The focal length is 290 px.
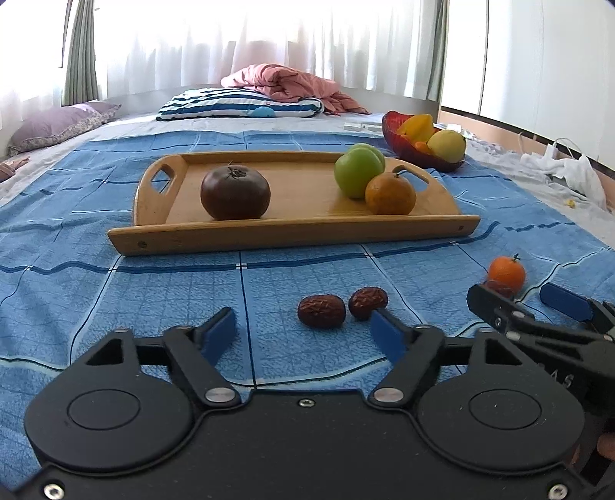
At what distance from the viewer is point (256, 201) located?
0.25 metres

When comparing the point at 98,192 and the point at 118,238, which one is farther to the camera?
the point at 98,192

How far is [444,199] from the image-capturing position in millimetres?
318

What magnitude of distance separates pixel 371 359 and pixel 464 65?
1788mm

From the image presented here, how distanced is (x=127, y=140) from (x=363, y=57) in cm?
152.7

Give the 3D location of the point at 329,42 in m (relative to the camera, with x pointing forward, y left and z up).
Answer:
(1.396, -0.136, 1.183)

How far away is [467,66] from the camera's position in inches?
48.08

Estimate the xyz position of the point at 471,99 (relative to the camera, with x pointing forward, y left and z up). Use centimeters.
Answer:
(127.1, -92.7, 80.4)

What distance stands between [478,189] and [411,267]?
1.145 ft

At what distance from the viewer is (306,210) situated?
299 mm

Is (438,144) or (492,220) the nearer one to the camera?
(492,220)

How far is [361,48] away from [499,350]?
1.89 meters

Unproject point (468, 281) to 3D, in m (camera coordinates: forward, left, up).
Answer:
(0.215, -0.138, -0.033)

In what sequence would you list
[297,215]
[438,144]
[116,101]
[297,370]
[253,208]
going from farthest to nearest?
[116,101]
[438,144]
[297,215]
[253,208]
[297,370]

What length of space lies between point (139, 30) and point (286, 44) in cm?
89.2

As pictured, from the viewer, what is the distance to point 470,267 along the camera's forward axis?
235 millimetres

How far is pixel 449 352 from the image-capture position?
0.281 feet

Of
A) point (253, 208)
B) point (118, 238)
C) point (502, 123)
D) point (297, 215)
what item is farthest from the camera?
point (502, 123)

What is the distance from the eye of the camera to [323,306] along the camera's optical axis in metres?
0.16

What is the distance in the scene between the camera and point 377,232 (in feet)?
0.85

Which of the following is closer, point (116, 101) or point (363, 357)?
point (363, 357)

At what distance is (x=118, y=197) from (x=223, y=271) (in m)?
0.22

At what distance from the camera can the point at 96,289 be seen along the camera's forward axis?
16.6 centimetres
